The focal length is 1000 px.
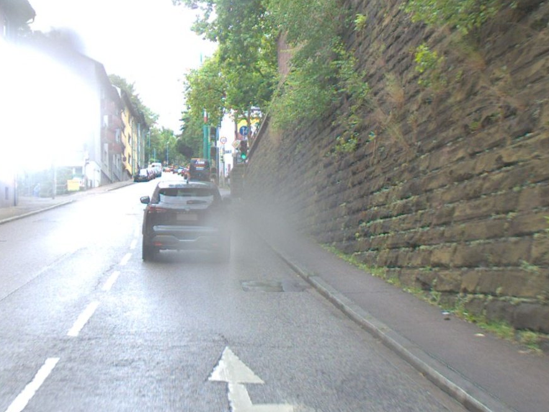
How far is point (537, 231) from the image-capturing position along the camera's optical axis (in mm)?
10088

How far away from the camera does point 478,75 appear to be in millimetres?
13226

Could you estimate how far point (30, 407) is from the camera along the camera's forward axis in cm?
706

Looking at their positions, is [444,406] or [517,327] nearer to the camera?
[444,406]

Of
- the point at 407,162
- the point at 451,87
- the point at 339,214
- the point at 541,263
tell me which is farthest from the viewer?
the point at 339,214

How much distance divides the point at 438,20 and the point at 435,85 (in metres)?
1.71

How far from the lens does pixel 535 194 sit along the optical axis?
10263 millimetres

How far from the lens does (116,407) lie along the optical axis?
7135 mm

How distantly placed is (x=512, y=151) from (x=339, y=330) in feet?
8.83

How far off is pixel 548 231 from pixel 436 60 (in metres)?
5.35

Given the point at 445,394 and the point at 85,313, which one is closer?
the point at 445,394

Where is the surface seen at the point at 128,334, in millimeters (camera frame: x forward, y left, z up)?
(10639, 1556, -1313)

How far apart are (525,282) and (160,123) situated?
1059 cm

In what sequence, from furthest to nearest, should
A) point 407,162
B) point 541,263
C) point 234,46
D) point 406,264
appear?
point 234,46 > point 407,162 > point 406,264 > point 541,263

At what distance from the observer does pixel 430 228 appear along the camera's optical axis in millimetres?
14281

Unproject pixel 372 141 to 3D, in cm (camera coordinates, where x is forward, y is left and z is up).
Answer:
(2013, -194, 123)

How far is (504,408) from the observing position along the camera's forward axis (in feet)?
22.9

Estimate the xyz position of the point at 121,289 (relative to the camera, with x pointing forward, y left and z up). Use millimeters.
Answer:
(15241, 2335, -1216)

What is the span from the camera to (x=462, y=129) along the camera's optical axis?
1348 cm

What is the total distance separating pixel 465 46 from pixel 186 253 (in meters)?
8.34

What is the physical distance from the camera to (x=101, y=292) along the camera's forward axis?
47.3 feet

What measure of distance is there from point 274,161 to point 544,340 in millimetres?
31297

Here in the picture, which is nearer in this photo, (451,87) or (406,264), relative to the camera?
(451,87)
